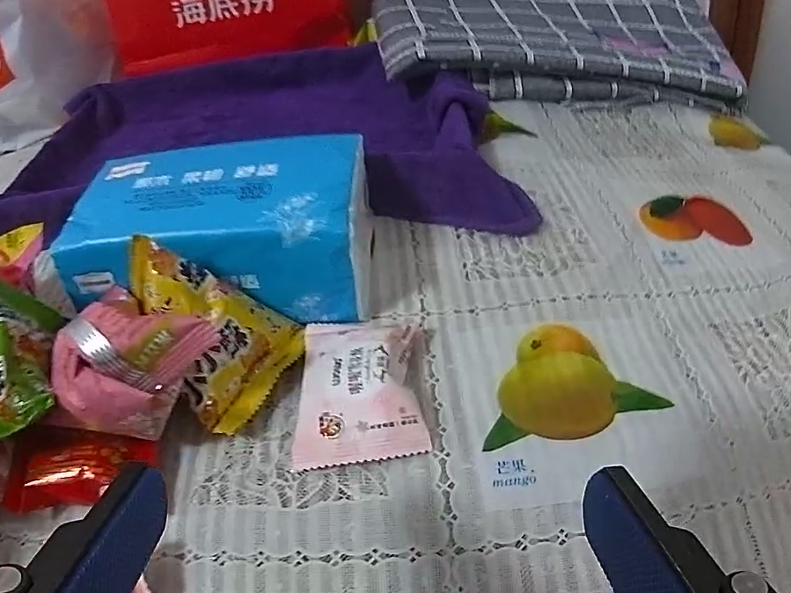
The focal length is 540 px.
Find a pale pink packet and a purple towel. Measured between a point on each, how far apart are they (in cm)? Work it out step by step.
Pale pink packet: pixel (360, 398), depth ≈ 21.2 cm
Purple towel: pixel (276, 107), depth ≈ 43.5 cm
Difference across the image ≈ 22.5 cm
Depth difference = 43.5 − 21.2 = 22.3 cm
Straight-line distance = √(difference across the image² + depth difference²) = √(22.5² + 22.3²) = 31.7 cm
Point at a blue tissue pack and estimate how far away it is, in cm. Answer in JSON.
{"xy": [223, 222], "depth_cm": 23.0}
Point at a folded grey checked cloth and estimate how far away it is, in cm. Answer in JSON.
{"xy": [549, 19], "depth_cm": 42.5}
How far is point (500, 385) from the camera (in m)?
0.227
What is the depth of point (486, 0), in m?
0.445
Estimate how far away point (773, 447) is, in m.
0.186
